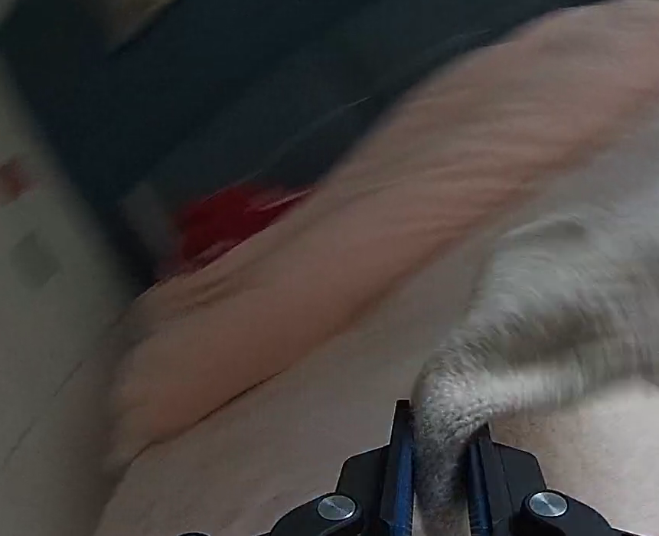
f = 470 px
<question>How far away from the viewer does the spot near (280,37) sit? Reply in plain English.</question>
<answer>Somewhere near 1.62 m.</answer>
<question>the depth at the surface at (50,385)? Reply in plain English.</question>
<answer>It's 1.52 m away.</answer>
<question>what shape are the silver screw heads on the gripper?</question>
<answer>They're round.</answer>
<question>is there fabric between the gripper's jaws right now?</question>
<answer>Yes, a piece of fuzzy fabric is between the jaws.</answer>
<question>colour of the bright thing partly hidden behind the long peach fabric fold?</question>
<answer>red</answer>
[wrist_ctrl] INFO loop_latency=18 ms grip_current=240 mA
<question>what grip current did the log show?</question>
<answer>The log shows a grip current of 240 mA.</answer>
